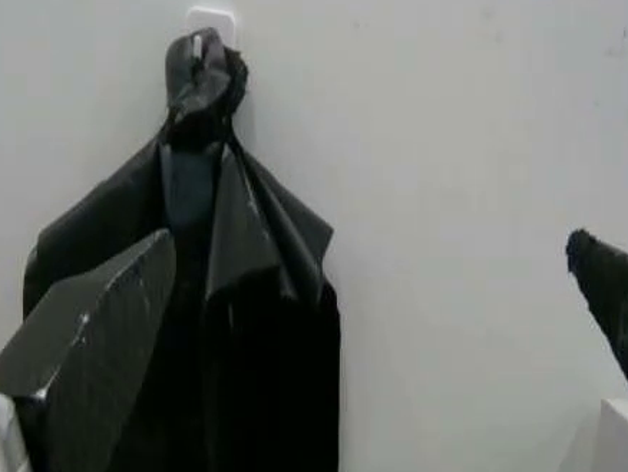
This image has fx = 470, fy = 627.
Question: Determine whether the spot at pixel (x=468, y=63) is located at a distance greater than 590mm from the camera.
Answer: No

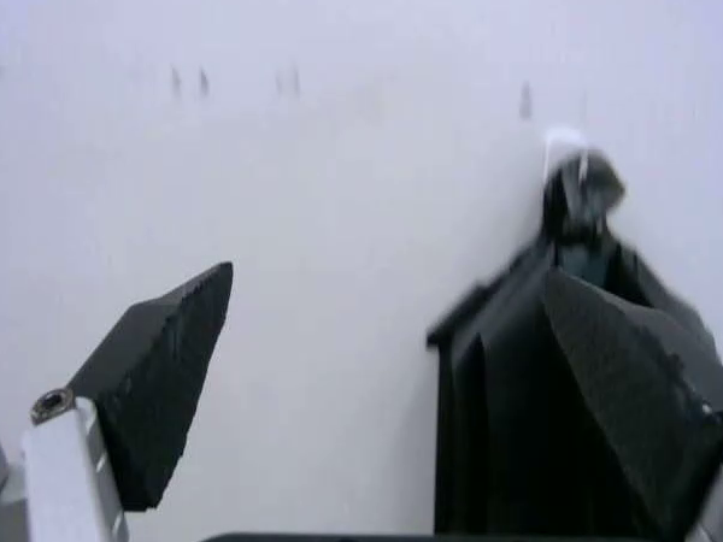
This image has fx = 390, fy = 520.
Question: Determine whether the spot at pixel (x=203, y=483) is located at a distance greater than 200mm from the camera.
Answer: Yes

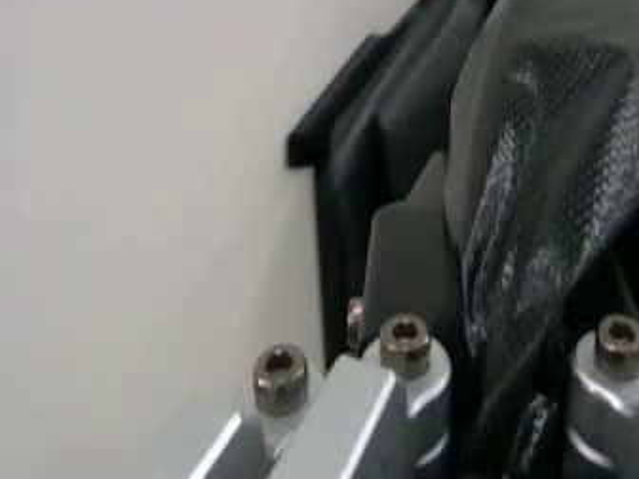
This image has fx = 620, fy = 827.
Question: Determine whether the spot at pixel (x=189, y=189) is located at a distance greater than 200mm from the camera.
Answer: Yes

